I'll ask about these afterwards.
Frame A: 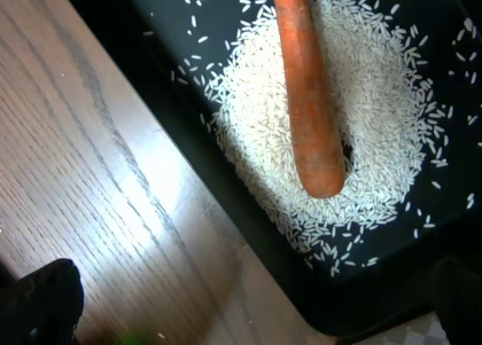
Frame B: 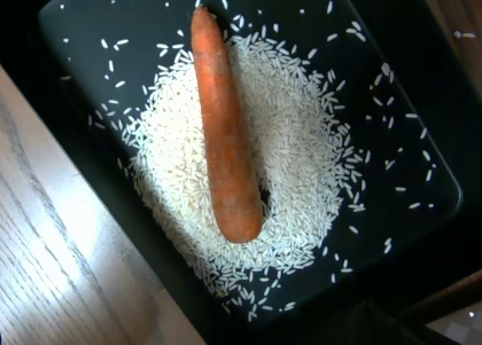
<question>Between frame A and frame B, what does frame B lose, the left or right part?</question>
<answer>left</answer>
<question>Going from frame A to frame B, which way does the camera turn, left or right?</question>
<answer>right</answer>
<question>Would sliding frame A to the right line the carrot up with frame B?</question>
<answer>no</answer>
